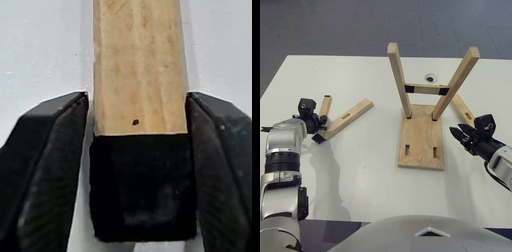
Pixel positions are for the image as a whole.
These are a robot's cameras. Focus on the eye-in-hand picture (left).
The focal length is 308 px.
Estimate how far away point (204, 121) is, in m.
0.079
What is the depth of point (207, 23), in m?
0.112
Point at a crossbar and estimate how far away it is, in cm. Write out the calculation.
Position in the image: (135, 8)
Edge pixels: (93, 40), (182, 40)
Apparent size = 182 - 93 = 89 px
True size ≈ 2.9 cm
Distance from the camera = focal length * true size / apparent size = 308 * 2.9 / 89 = 10.0 cm
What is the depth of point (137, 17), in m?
0.102
